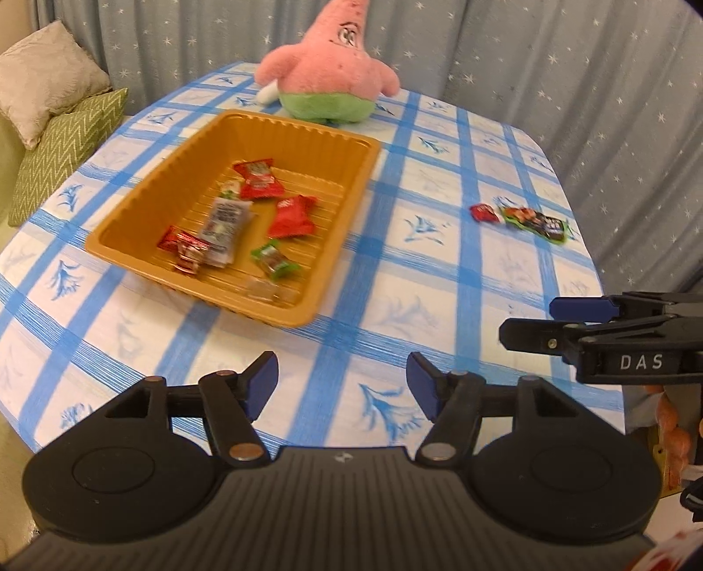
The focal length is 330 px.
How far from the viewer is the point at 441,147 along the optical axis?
50.6cm

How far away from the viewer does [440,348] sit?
0.278 metres

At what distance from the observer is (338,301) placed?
0.295 meters

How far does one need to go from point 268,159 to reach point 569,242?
441 millimetres

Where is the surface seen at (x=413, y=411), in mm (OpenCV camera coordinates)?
(55, 105, 240)

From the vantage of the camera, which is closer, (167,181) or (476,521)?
(476,521)

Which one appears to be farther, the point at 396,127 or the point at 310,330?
the point at 396,127

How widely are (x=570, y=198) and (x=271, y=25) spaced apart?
38.48 inches

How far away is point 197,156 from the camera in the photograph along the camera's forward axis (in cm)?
32.9

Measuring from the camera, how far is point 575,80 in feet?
1.726

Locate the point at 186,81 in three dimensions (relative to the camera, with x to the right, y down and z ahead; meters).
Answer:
(-0.480, -0.608, 0.792)

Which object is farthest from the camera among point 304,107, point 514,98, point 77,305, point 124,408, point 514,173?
point 514,98

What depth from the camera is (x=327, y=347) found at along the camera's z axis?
0.265 metres

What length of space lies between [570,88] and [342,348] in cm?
80.8

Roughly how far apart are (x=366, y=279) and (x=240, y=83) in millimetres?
549

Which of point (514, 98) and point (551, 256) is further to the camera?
point (514, 98)

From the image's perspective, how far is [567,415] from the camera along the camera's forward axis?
0.063 m

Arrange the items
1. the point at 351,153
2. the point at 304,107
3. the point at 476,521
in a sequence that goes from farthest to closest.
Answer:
1. the point at 304,107
2. the point at 351,153
3. the point at 476,521

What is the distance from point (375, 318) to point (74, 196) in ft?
1.408

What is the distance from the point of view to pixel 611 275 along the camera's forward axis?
950mm

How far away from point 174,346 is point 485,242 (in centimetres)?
35.6

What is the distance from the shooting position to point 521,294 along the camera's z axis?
33.2cm

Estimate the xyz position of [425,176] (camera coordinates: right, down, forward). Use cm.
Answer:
(11.6, -14.4, 43.8)
